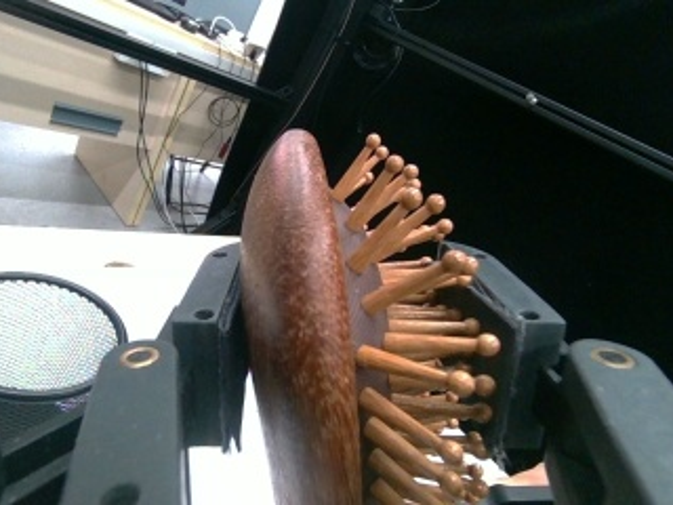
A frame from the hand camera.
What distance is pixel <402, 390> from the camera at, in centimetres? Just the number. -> 9.2
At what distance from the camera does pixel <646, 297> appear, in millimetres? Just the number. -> 1054
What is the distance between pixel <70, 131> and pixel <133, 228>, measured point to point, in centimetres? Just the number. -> 42.0
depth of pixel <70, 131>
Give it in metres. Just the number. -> 1.337
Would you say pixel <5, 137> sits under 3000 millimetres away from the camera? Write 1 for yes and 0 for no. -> 1
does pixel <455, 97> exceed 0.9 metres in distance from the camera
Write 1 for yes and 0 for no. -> 1
